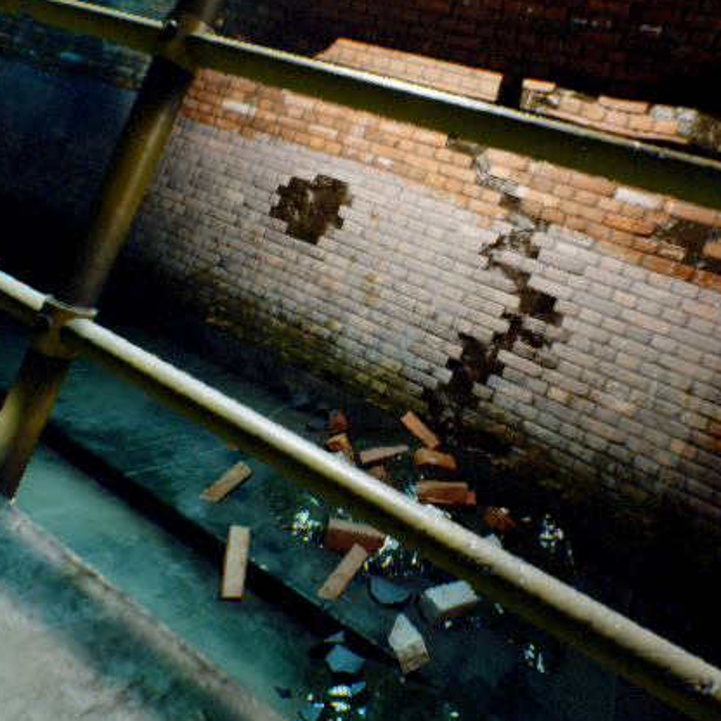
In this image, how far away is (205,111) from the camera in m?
4.92

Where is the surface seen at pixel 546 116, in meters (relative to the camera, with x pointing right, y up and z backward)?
(1.29, 1.69, -3.56)

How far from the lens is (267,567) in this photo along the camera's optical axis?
2723 mm

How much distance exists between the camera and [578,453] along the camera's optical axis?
3.51 meters

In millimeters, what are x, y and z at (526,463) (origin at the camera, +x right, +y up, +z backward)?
(1094, -660, -3619)

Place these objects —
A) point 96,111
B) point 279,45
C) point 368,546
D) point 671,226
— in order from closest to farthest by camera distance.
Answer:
point 368,546
point 671,226
point 279,45
point 96,111

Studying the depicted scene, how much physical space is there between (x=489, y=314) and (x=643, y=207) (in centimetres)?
123

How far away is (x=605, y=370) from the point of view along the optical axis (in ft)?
11.3

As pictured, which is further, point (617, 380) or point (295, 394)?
point (295, 394)

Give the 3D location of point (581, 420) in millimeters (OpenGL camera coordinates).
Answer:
(1434, -377, -3504)

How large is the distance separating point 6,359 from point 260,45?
3.13m

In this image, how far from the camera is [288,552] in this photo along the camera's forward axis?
290cm

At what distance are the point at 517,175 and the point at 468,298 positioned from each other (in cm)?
93

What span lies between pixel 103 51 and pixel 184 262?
2551mm

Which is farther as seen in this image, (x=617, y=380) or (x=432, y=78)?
(x=432, y=78)

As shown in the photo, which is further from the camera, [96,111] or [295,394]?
[96,111]

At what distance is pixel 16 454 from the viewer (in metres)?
0.90

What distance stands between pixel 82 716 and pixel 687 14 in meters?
4.09

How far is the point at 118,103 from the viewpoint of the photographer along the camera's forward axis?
17.7ft

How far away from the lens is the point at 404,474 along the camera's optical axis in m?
3.53

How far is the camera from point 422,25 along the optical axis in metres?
3.88

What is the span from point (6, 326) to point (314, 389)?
236 centimetres

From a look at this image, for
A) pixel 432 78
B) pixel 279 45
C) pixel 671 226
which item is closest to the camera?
pixel 671 226
